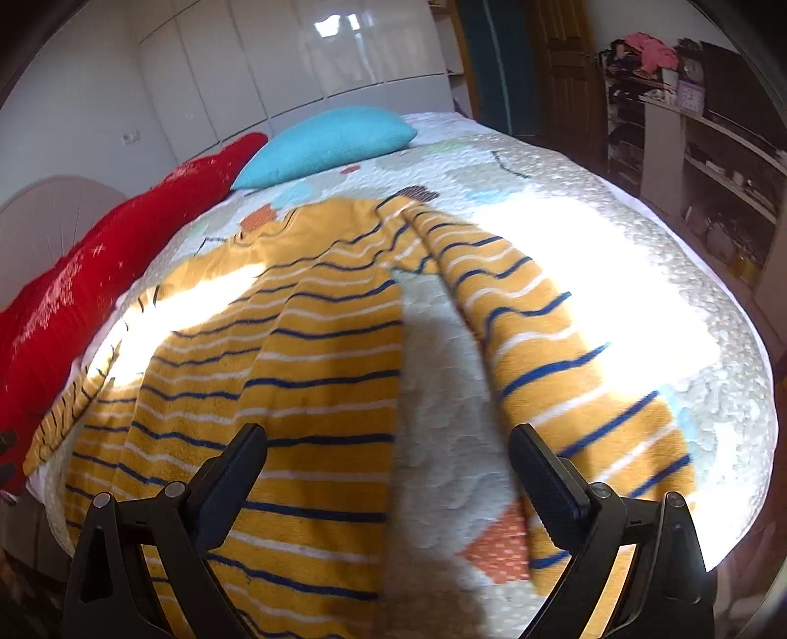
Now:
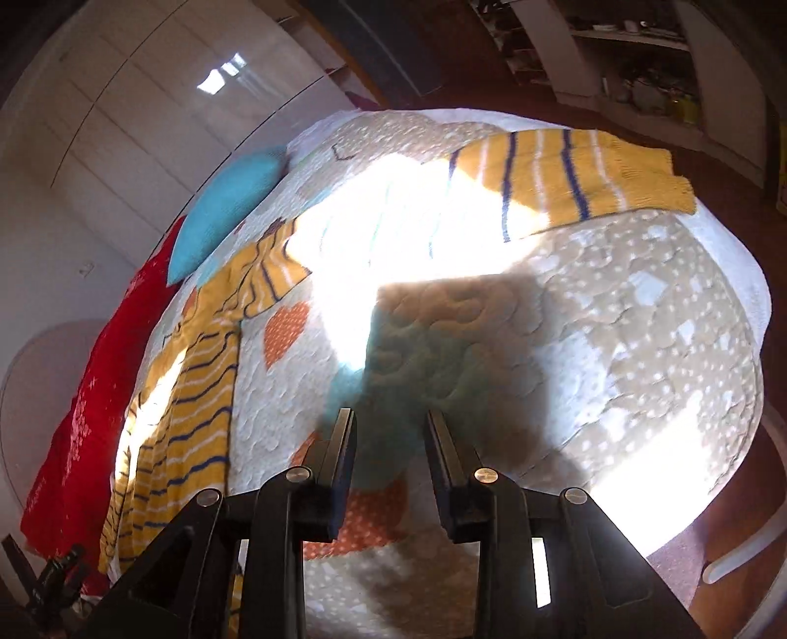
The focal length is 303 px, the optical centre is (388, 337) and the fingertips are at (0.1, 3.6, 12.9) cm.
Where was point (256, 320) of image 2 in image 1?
[429, 281]
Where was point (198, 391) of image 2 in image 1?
[318, 330]
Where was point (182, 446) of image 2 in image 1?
[278, 394]
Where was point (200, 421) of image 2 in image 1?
[328, 372]
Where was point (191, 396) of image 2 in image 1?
[303, 331]
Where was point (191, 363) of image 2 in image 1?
[295, 287]
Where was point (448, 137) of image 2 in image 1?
[636, 224]
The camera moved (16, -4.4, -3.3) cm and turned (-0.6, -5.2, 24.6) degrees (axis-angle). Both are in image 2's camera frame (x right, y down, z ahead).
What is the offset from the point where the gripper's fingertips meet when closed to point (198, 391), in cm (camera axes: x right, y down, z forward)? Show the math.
Match in image 1: (318, 330)
Lens distortion: too large to triangulate
Depth ~ 25.7 cm
Right of the camera ~ -19.0 cm
Down from the camera ~ 5.4 cm
Offset = (right, down, depth) - fingertips = (-19.0, 5.4, 25.7) - (0.1, 3.6, 12.9) = (-19.1, 1.8, 12.8) cm
If I closed now, would that point be between the fingertips? no
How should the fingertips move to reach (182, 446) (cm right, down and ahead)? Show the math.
Match in image 1: (278, 394)
Lens distortion: too large to triangulate
Depth ~ 21.9 cm
Right of the camera ~ -19.1 cm
Down from the camera ~ 10.0 cm
Offset = (right, down, depth) - fingertips = (-19.1, 10.0, 21.9) - (0.1, 3.6, 12.9) = (-19.2, 6.4, 9.0) cm
If I closed now, would that point be between the fingertips? no
